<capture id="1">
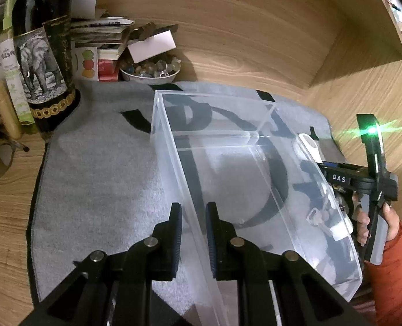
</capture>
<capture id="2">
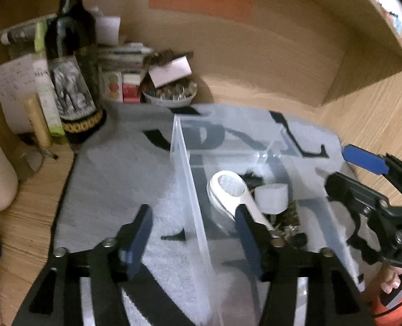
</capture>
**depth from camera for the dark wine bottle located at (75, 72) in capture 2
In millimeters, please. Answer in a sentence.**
Seen from the camera, the dark wine bottle located at (75, 72) in capture 2 lies at a depth of 145 mm.

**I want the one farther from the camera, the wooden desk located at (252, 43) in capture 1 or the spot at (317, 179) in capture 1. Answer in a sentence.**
Of the two, the wooden desk located at (252, 43) in capture 1 and the spot at (317, 179) in capture 1, the farther is the wooden desk located at (252, 43) in capture 1.

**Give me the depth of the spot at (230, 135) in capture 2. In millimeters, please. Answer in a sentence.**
The estimated depth of the spot at (230, 135) in capture 2 from the camera is 242 mm.

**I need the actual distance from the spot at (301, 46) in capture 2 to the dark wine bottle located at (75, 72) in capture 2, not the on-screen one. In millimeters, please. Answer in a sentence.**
The dark wine bottle located at (75, 72) in capture 2 lies at a distance from the spot at (301, 46) in capture 2 of about 465 mm.

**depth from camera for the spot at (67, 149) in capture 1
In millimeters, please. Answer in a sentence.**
Relative to the camera, the spot at (67, 149) in capture 1 sits at a depth of 168 mm.

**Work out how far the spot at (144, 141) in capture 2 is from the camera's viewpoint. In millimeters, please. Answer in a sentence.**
The distance from the camera to the spot at (144, 141) in capture 2 is 262 mm.

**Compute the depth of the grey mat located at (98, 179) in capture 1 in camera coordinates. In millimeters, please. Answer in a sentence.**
From the lens, the grey mat located at (98, 179) in capture 1 is about 167 mm away.

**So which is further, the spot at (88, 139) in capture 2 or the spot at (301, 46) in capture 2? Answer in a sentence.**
Between the spot at (88, 139) in capture 2 and the spot at (301, 46) in capture 2, the object deeper in the scene is the spot at (301, 46) in capture 2.

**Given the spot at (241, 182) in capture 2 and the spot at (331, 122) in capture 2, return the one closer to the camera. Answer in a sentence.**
Looking at the spot at (241, 182) in capture 2 and the spot at (331, 122) in capture 2, what sits nearer the lens is the spot at (241, 182) in capture 2.

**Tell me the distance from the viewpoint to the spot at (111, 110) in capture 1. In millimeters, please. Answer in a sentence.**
Relative to the camera, the spot at (111, 110) in capture 1 sits at a depth of 223 mm.

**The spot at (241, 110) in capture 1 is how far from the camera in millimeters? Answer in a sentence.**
The depth of the spot at (241, 110) in capture 1 is 208 mm.

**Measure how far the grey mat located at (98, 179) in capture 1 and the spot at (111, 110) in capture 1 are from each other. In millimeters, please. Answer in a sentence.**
As the crow flies, the grey mat located at (98, 179) in capture 1 to the spot at (111, 110) in capture 1 is 111 mm.

